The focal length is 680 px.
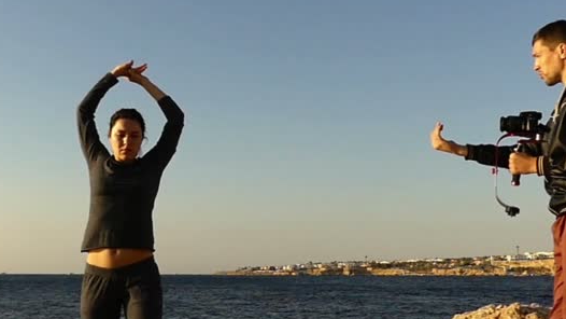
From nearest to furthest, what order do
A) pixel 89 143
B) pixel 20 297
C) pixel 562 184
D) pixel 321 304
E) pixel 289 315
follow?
1. pixel 562 184
2. pixel 89 143
3. pixel 289 315
4. pixel 321 304
5. pixel 20 297

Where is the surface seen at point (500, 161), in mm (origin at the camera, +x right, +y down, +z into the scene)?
(1429, 11, 4482)

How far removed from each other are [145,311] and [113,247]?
0.46 meters

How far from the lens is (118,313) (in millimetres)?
4394

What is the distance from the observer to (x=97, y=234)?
4.35 m

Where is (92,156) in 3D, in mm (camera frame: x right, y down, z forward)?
(-1300, -18, 4632)

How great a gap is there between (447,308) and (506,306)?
49753 millimetres

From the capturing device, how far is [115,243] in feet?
14.1

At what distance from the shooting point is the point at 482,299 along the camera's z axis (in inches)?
3029

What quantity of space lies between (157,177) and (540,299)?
77.1 metres

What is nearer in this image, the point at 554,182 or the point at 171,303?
the point at 554,182

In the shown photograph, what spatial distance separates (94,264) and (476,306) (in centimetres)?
6168

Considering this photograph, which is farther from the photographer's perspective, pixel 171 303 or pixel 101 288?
pixel 171 303

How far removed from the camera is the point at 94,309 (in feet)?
14.2

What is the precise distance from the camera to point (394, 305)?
61.7 metres

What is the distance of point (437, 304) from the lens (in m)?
64.6

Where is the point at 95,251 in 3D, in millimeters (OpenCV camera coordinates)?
(-1208, 592, 4383)

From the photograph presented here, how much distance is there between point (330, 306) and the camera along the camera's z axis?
197 ft

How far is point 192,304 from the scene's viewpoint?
64.8 meters

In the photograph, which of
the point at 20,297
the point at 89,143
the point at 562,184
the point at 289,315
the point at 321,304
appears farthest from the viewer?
the point at 20,297

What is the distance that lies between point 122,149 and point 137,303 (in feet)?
3.30

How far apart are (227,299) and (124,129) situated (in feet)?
246

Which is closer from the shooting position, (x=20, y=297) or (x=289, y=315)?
(x=289, y=315)
